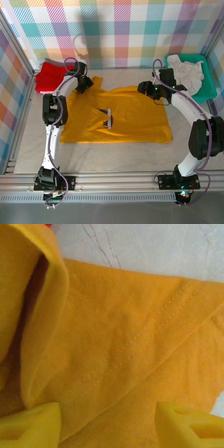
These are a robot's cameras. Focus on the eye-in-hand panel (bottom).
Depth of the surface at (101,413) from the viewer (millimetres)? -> 99 millimetres
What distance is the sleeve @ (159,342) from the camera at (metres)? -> 0.108 metres
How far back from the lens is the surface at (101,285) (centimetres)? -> 9.4 centimetres
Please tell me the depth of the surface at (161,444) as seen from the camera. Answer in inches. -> 3.3 inches
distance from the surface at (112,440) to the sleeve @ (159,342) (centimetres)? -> 5.8 centimetres
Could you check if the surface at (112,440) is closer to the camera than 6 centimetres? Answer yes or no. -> no
